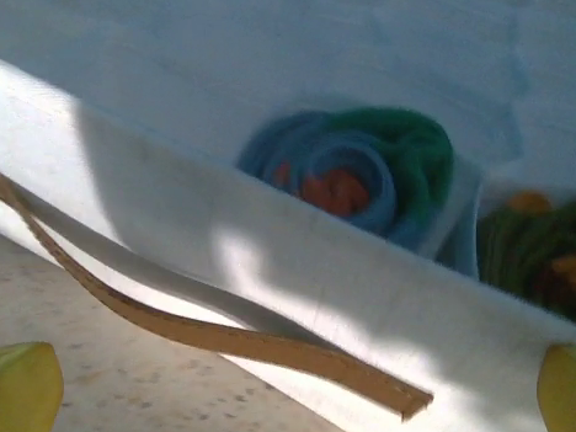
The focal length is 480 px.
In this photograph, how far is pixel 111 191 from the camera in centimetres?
13.5

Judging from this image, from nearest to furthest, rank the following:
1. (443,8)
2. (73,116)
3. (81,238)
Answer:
(73,116), (81,238), (443,8)

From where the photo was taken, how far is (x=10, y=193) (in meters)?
0.16

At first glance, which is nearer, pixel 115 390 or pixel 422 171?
pixel 422 171

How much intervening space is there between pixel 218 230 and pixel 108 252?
59mm

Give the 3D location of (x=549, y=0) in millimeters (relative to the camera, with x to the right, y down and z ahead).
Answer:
(170, -140, 302)

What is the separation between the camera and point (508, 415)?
11.1 cm

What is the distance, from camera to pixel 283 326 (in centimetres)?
13.7

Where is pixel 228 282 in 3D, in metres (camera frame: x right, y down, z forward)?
(-0.017, 0.019, 0.137)

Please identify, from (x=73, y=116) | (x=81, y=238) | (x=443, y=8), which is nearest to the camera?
(x=73, y=116)

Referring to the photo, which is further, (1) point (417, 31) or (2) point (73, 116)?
(1) point (417, 31)

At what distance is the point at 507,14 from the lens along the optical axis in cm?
29.0

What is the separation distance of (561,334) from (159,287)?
118 millimetres

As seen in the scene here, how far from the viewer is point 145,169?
11.9cm

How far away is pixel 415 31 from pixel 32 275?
23.0 cm

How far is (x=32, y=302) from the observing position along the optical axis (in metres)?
0.19

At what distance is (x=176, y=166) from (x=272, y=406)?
0.11 m

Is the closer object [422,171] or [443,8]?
[422,171]

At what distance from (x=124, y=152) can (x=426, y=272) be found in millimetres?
77

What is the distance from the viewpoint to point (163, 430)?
16.8 cm

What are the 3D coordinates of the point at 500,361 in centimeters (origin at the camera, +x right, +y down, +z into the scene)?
(4.4, 3.0, 10.1)

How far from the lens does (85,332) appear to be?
0.19 meters

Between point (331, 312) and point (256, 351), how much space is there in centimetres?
2.7
